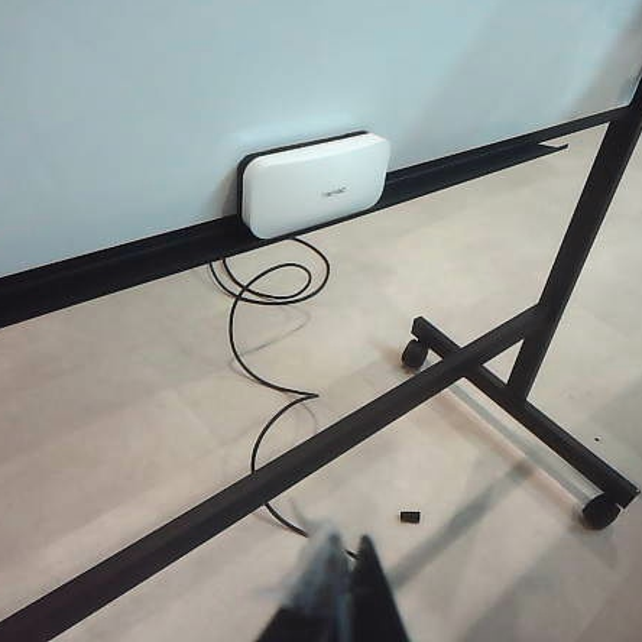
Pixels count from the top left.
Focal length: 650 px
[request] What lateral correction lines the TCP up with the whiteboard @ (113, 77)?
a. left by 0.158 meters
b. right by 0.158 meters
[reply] a.
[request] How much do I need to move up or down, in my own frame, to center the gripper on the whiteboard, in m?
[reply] Up by 0.008 meters
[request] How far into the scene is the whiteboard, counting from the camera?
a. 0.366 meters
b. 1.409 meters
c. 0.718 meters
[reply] a.
